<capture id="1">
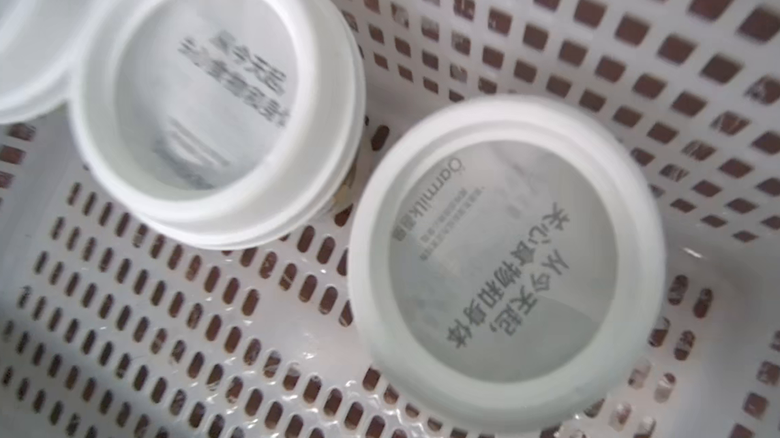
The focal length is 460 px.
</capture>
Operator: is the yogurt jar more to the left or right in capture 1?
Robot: right
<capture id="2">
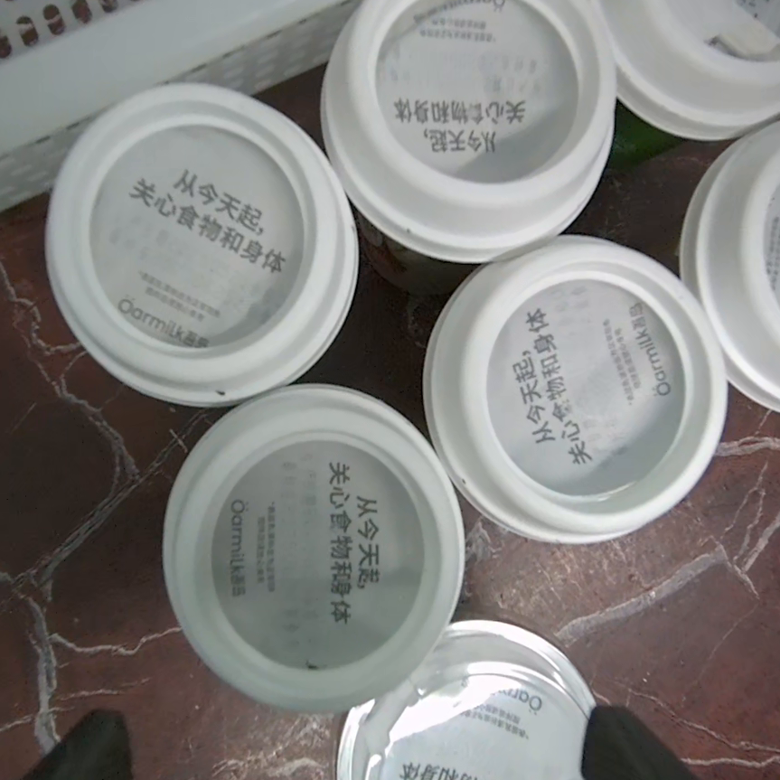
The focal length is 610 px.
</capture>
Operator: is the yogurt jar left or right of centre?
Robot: left
